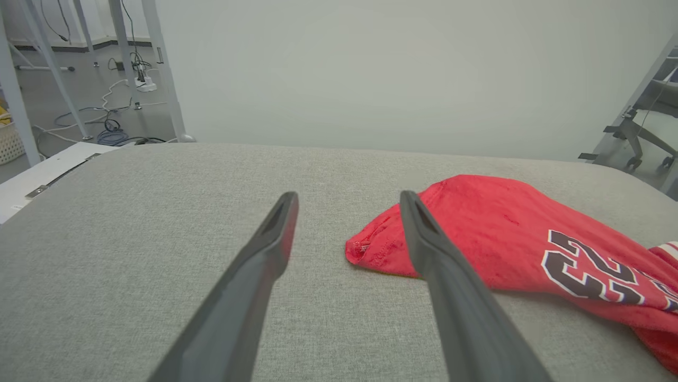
lens-to-surface at (x=400, y=296) distance (millimetres) = 233
dist the surface at (x=337, y=316) to the surface at (x=560, y=234) (millimetres) = 262
depth gap the surface at (x=285, y=116) vs the surface at (x=560, y=234) (millimetres) = 380
